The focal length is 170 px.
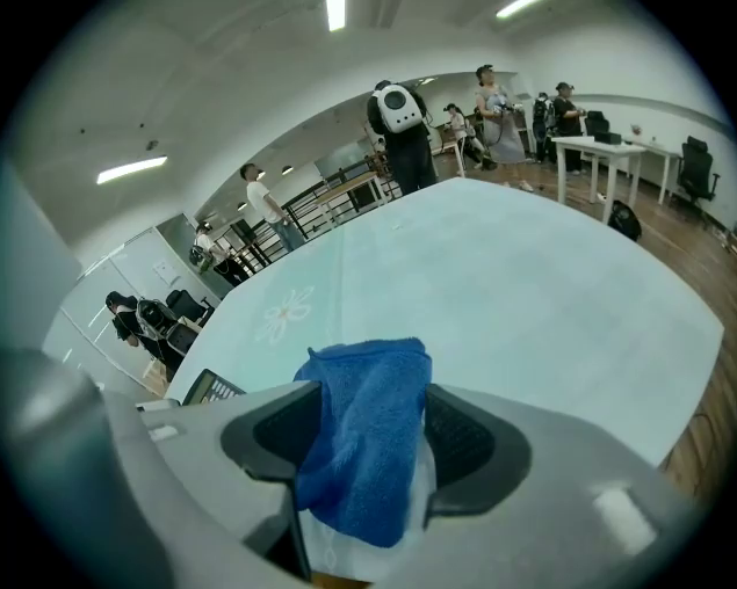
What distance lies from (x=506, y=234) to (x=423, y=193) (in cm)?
41.8

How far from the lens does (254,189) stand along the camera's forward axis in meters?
1.805

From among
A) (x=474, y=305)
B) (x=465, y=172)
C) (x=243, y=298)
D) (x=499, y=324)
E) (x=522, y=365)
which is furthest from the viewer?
(x=465, y=172)

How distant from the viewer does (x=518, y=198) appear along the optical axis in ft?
0.931

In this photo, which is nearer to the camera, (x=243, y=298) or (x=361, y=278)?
(x=361, y=278)

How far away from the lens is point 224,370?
0.286 m

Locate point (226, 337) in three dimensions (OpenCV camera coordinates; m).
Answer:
(-0.381, 0.116, 0.390)

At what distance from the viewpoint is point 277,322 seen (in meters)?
0.323

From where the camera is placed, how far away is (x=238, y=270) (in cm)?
263.9

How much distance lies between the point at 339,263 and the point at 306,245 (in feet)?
1.131

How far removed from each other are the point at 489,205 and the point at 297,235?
246.7 centimetres

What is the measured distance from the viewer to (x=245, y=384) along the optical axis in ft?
0.761

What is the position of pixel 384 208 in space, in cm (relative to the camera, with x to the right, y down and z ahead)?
(5.6, -30.5, 57.9)

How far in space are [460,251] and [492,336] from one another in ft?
0.503

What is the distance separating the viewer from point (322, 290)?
33.8 centimetres

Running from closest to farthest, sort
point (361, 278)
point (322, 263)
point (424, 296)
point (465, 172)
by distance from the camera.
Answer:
1. point (424, 296)
2. point (361, 278)
3. point (322, 263)
4. point (465, 172)

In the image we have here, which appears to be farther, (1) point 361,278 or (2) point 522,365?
(1) point 361,278

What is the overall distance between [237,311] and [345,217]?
3.538 m

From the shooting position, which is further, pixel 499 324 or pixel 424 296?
pixel 424 296

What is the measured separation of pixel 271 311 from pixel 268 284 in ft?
0.644

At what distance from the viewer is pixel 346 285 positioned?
1.018 ft

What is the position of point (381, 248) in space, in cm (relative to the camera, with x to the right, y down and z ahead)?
(2.7, -9.6, 35.9)

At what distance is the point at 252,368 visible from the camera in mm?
255
